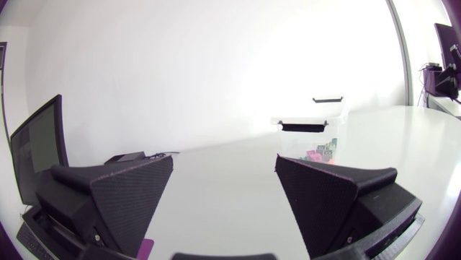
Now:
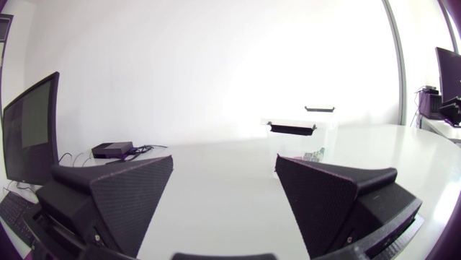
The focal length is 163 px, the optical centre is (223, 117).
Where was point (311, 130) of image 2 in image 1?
[322, 126]
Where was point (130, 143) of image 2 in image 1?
[142, 153]
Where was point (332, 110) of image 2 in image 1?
[340, 99]
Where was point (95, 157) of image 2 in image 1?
hidden
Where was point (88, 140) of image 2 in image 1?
[99, 154]
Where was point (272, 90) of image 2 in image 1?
[278, 84]
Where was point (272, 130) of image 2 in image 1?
[283, 129]
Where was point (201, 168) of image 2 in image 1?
[216, 171]
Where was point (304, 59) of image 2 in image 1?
[306, 49]
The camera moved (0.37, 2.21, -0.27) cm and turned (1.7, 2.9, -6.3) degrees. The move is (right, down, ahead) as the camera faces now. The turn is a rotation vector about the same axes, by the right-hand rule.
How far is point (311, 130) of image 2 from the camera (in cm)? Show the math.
In image 1: (322, 126)
Lens distortion: too large to triangulate
Depth ~ 30.2 cm
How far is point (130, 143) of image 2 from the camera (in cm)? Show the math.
In image 1: (142, 153)
Lens distortion: too large to triangulate
Depth ~ 76.0 cm
